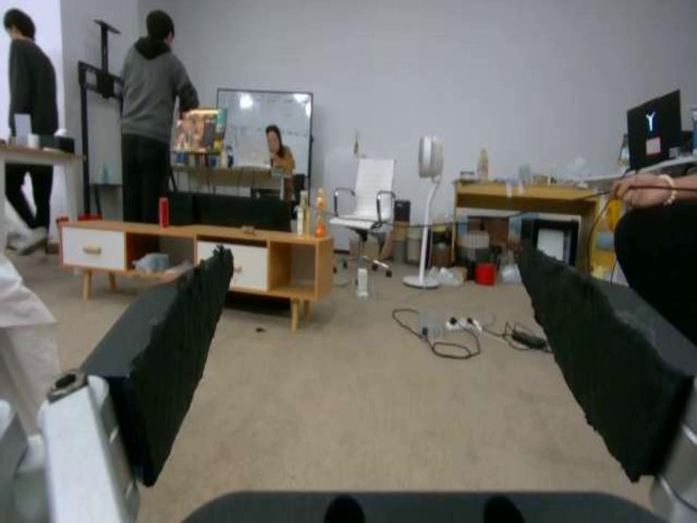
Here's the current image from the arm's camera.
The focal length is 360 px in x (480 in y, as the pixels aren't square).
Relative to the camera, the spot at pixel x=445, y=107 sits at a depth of 14.7 feet.
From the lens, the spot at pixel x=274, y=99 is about 15.9 feet away.
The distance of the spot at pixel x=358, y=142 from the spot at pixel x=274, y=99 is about 4.1 feet.
